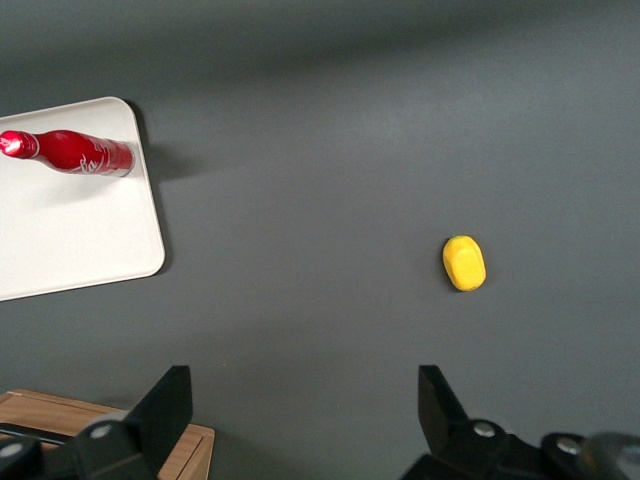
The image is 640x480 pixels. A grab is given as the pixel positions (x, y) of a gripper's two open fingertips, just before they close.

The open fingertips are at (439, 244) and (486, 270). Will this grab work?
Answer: Yes

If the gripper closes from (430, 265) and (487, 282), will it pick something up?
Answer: Yes

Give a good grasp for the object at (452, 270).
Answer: [[437, 268], [483, 254]]

